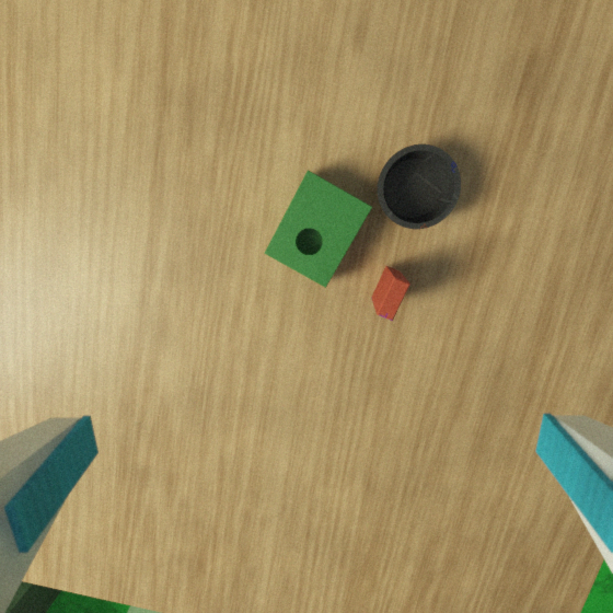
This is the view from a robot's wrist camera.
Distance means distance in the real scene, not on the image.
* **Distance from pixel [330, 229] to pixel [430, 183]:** 3 in
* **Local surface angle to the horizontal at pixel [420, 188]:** 0°
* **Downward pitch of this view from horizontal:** 75°
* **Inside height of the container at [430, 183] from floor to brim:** 1 in
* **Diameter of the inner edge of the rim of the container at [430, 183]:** 2 in
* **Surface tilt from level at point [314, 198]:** 0°
